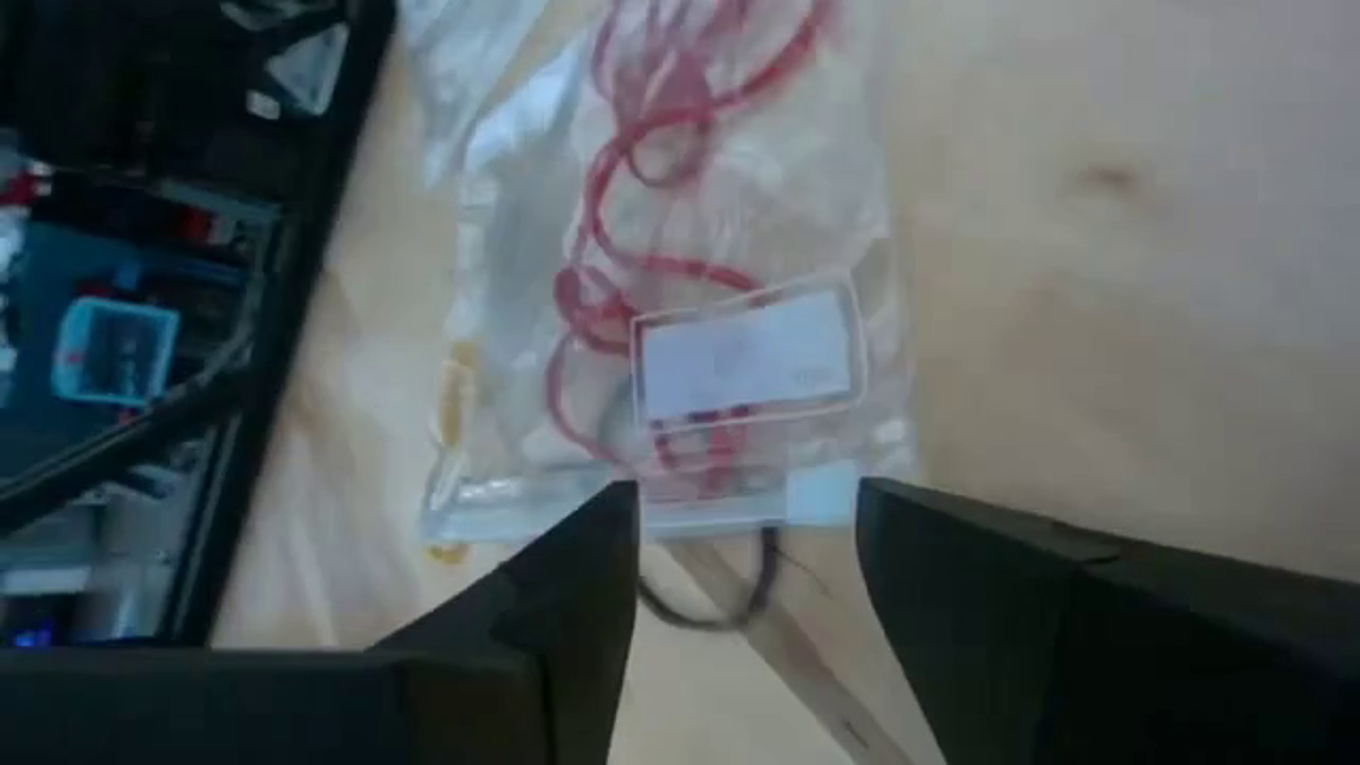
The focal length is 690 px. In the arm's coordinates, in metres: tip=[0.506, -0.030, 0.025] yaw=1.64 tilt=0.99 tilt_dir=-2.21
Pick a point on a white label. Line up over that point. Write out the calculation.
White label: at (768, 353)
Spot straight below the gripper: (840, 507)
Error right in the image ≈ -0.016 m
Error up in the image ≈ 0.032 m
Image right, in the arm's axes = (cos(yaw), sin(yaw)) = (cos(1.64), sin(1.64)) = (-0.069, 0.998)
Image up, in the arm's axes = (-sin(yaw), cos(yaw)) = (-0.998, -0.069)
Move = error right · image right + error up · image up = -0.016 · (-0.069, 0.998) + 0.032 · (-0.998, -0.069) = (-0.031, -0.018) m
Target = tip + move = (0.506, -0.030) + (-0.031, -0.018) = (0.475, -0.048) m
Distance to move = √((-0.031)² + (-0.018)²) = 0.036 m
Lined up before moving (within 0.02 m)? 0.036 ≥ 0.02, so no
